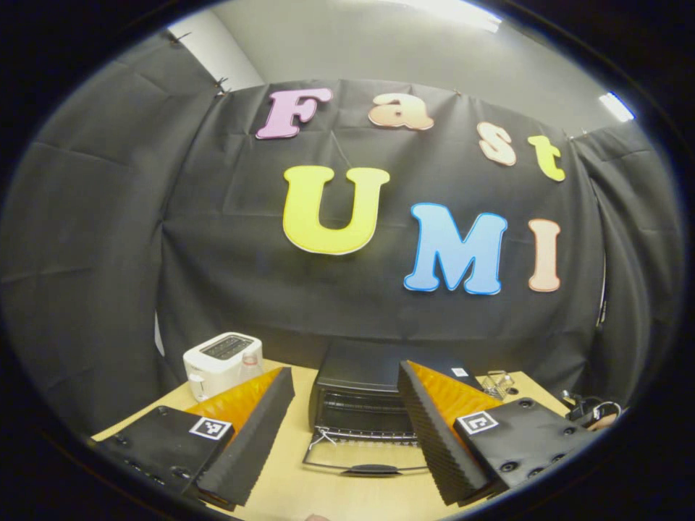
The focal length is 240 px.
camera to pixel <297, 260> distance pls
In centimeters, please. A rough figure will do.
Answer: 72 centimeters
distance camera pixel <309, 168>
In centimeters, please. A rough figure will do.
Answer: 74 centimeters
Estimate the distance between the camera and pixel <207, 260>. In centimeters, please. A rough figure will do.
Answer: 75 centimeters
Estimate the real-world distance between pixel <207, 260> and pixel <197, 231>. In centimeters, please. A rough figure will do.
Answer: 13 centimeters
Where along the depth axis is pixel <391, 250>, counting from the camera? In centimeters, please. A rough figure will do.
Answer: 71 centimeters
